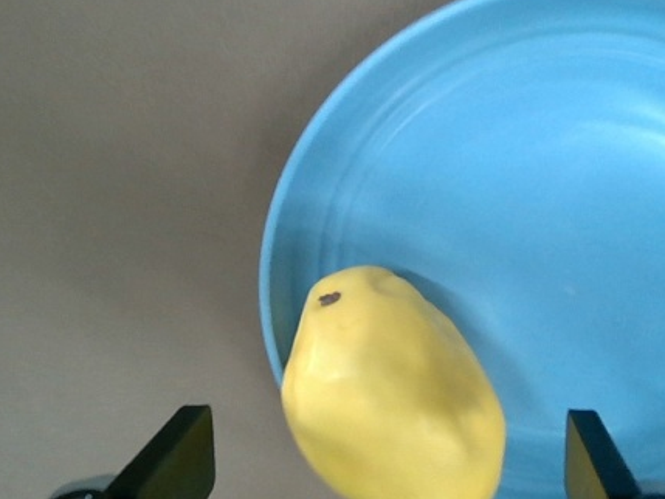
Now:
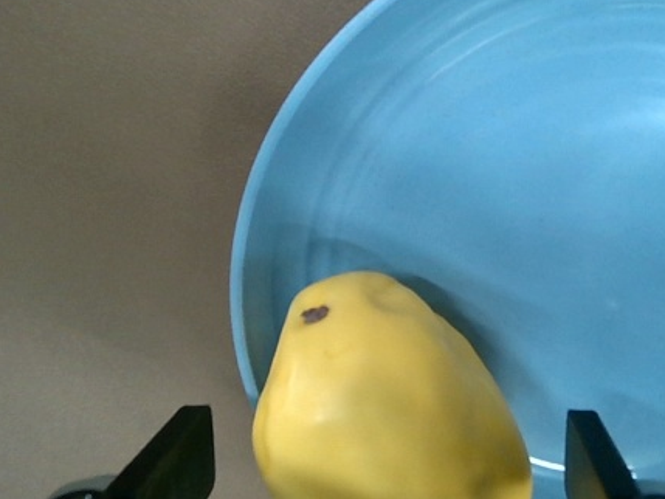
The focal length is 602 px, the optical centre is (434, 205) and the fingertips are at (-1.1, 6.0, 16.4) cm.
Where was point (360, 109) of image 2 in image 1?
[362, 135]
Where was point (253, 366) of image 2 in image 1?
[277, 344]
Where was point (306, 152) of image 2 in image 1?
[320, 171]
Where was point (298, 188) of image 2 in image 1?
[313, 200]
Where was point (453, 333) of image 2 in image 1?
[439, 315]
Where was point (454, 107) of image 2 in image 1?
[439, 132]
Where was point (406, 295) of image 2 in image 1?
[401, 283]
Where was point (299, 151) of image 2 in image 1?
[315, 170]
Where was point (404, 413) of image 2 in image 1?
[402, 374]
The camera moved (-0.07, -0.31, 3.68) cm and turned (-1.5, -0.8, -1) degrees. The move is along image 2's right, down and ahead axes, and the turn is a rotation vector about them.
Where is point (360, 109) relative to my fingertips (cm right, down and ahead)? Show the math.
Same point in image 1: (362, 135)
Lens distortion: small
With the camera's turn undone = (362, 135) rotated by (1.5, 0.8, 1) degrees = (372, 118)
Disparity in x = 372 - 360 = 12 px
Pixels from centre = 372 - 434 = -62 px
Depth = (focal length * move right - pixels from centre * move ahead) / disparity = (602 * (-0.07) - (-62) * 3.68) / 12 = (-42.14 - (-228.16)) / 12 = 186.02 / 12 = 15.5 cm
Right of the camera = (x - centre x) * depth / focal length = (360 - 434) * 15.5 / 602 = -1.9 cm
Down from the camera = (y - centre y) * depth / focal length = (109 - 205) * 15.5 / 602 = -2.5 cm
Offset = (right, down, depth) - fingertips = (-1.9, -2.5, 15.5) - (-1.1, 6.0, 16.4) = (-0.8, -8.5, -0.9) cm
Between the fingers? no
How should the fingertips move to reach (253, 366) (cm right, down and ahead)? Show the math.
Same point in image 1: (277, 344)
Lens distortion: small
With the camera's turn undone = (277, 344) rotated by (1.5, 0.8, 1) degrees = (285, 324)
Disparity in y = 324 - 366 = -42 px
Pixels from centre = 324 - 205 = 119 px
Depth = (focal length * move down - pixels from centre * move ahead) / disparity = (602 * (-0.31) - 119 * 3.68) / (-42) = (-186.62 - 437.92) / (-42) = -624.54 / (-42) = 14.9 cm
Right of the camera = (x - centre x) * depth / focal length = (253 - 434) * 14.9 / 602 = -4.5 cm
Down from the camera = (y - centre y) * depth / focal length = (366 - 205) * 14.9 / 602 = 4.0 cm
Offset = (right, down, depth) - fingertips = (-4.5, 4.0, 14.9) - (-1.1, 6.0, 16.4) = (-3.4, -2.0, -1.5) cm
Between the fingers? no
